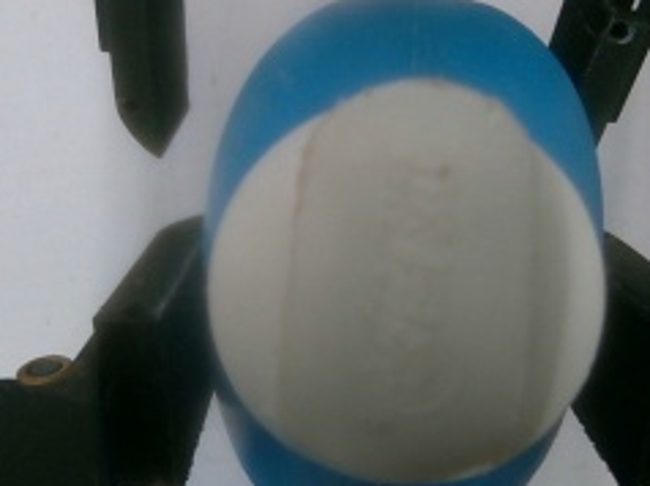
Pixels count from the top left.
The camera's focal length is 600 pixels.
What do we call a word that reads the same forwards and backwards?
It is called a palindrome, and "level" is one example.
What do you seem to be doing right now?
I seem to be grasping, or getting ready to grasp, the object between my gripper's dark fingers.
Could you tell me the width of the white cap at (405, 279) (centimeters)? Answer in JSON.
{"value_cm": 4.3}
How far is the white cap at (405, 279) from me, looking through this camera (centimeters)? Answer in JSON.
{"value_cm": 6.5}
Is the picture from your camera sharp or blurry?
It is rather blurry, so the raised marks on the white surface are hard to read.
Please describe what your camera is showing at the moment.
A rounded blue object with a large white oval end fills the middle of the view, very close to the camera. Dark gripper parts show on both sides of it, and the background is a plain pale surface.
